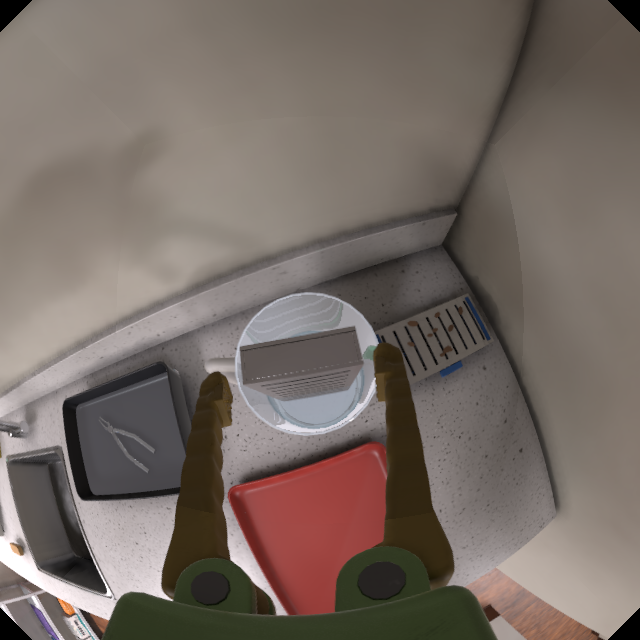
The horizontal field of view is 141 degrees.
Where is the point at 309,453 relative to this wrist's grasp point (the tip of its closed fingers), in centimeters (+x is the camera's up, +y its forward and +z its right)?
(-15.1, 16.3, -0.2)

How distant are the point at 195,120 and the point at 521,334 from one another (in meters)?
0.500

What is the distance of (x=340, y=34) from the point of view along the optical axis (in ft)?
0.366

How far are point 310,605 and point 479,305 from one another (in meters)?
0.586

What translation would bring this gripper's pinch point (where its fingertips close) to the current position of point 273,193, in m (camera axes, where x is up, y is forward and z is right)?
(0.172, 0.083, -0.037)

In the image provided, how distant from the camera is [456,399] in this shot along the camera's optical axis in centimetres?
34.9

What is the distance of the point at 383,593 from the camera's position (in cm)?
2.7

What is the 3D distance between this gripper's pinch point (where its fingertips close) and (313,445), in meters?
0.218

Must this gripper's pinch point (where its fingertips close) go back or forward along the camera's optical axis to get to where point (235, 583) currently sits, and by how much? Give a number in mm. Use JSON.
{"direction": "back", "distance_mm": 138}

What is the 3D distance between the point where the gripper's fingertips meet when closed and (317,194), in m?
0.210

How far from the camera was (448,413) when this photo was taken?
0.342m

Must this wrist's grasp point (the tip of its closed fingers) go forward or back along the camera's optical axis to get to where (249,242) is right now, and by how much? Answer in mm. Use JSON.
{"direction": "forward", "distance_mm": 137}

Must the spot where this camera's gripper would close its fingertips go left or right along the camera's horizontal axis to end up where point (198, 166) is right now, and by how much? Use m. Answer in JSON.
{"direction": "left", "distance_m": 0.097}

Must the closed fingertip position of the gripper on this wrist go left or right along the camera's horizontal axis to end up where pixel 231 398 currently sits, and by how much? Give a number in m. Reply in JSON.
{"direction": "left", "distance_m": 0.046}

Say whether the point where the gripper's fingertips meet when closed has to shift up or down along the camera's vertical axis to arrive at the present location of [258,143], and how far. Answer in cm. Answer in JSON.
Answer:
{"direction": "up", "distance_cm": 19.5}

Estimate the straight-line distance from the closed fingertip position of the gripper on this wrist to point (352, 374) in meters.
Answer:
0.065

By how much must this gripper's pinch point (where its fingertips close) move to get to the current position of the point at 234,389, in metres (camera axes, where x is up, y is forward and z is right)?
(-0.069, 0.201, -0.117)

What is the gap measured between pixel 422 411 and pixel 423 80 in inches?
16.38

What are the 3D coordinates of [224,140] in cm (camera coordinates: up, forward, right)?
(15.4, 17.5, -8.2)

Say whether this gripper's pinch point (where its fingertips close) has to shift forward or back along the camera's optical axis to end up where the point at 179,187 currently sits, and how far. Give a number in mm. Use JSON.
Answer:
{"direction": "forward", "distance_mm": 28}
